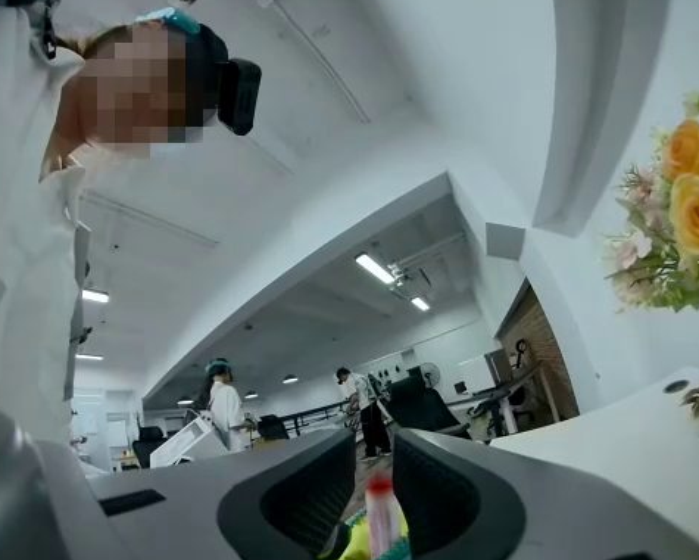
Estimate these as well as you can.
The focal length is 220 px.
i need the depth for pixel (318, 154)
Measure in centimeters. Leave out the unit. 215.1
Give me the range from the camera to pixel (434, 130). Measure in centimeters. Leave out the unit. 148.9
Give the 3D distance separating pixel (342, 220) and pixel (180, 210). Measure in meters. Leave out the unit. 2.080
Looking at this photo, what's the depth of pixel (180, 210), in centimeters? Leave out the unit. 232.8
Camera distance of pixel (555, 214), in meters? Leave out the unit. 0.772
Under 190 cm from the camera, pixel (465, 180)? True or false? True
